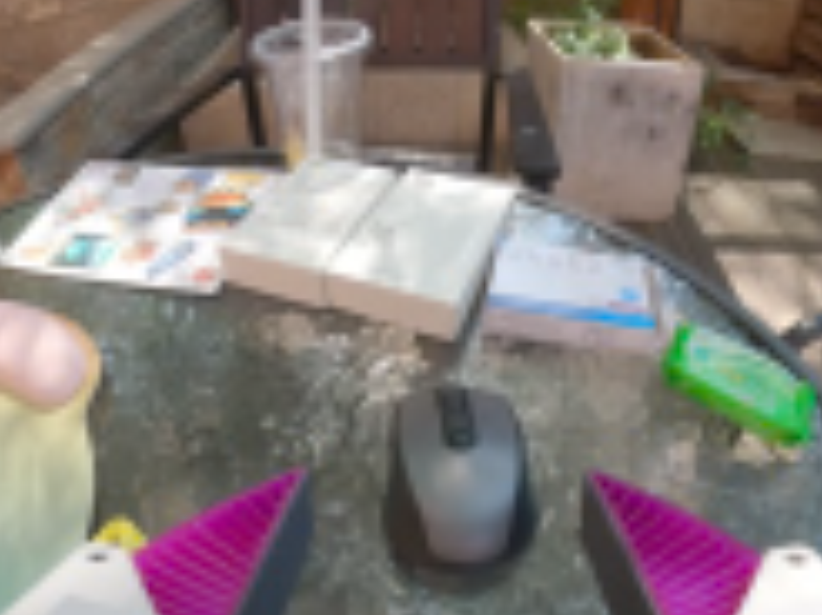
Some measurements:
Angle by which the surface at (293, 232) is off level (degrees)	2°
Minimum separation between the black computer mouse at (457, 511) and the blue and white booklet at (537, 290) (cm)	6.4 cm
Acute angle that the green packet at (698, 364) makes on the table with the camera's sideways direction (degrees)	41°
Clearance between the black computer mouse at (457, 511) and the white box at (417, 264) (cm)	5.6 cm
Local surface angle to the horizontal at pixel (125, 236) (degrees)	0°
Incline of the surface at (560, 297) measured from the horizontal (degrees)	1°
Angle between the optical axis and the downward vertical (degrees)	47°
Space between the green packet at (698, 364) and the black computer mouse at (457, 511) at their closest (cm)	9.3 cm
